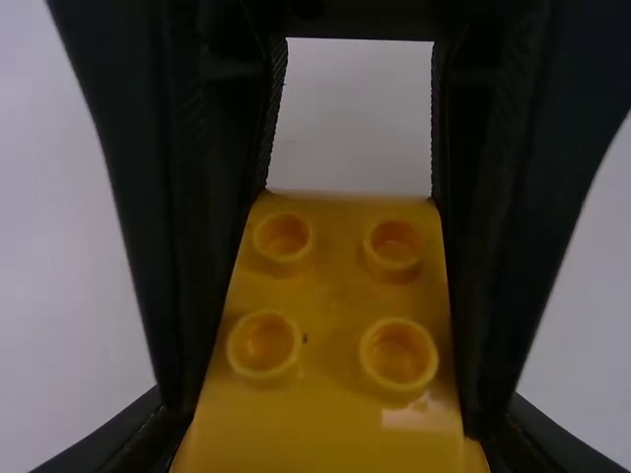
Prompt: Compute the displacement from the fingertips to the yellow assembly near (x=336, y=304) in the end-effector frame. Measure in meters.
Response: Right: 0.001 m; up: 0.040 m; back: 0.025 m.

